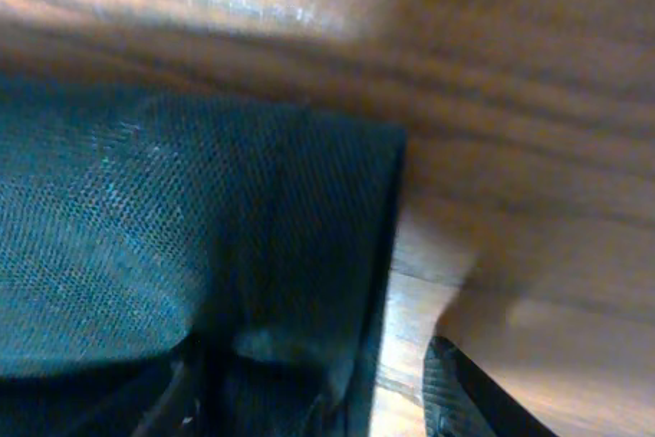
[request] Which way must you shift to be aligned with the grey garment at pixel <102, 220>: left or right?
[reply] left
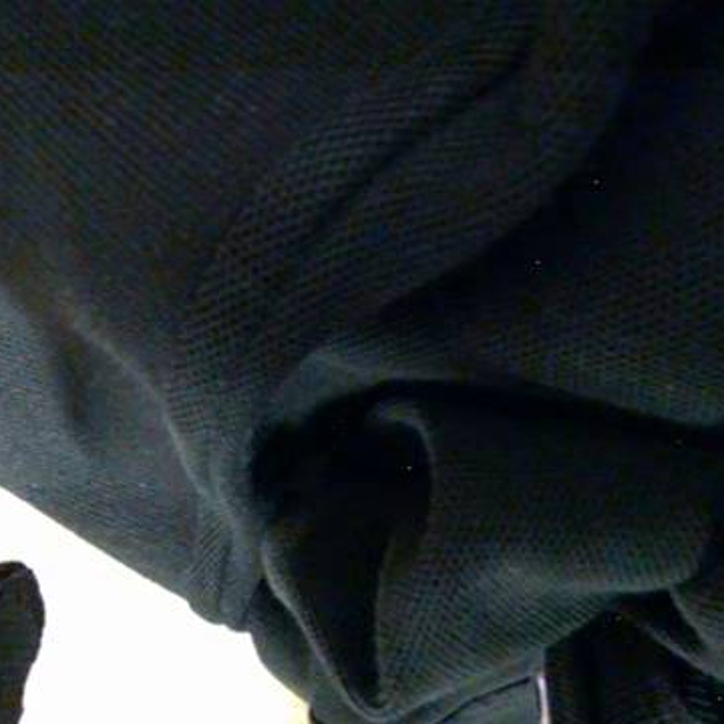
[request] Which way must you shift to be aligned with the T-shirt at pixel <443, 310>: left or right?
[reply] right
